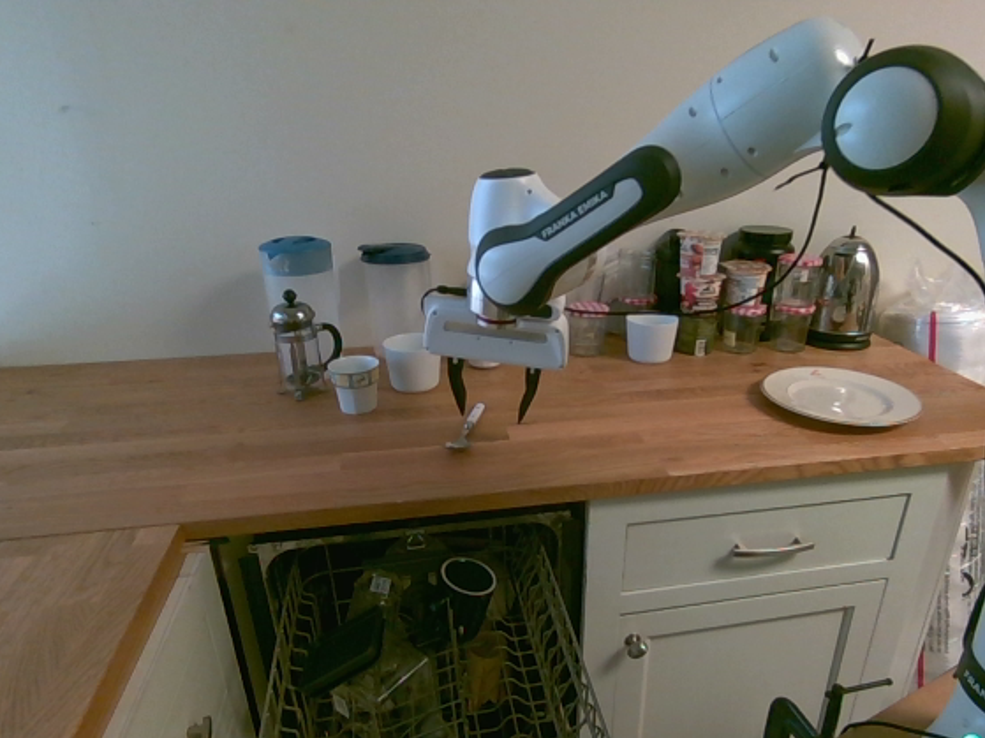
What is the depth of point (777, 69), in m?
0.59
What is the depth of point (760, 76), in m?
0.60
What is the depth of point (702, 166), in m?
0.66
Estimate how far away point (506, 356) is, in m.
0.96
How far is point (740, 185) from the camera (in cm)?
67.5
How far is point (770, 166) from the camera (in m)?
0.65
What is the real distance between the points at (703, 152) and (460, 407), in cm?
51.2
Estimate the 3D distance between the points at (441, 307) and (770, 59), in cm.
49.5
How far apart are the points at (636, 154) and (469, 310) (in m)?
0.34
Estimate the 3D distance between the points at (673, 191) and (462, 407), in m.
0.47
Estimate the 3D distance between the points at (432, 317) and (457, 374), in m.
0.09
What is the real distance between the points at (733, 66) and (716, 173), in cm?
9.1
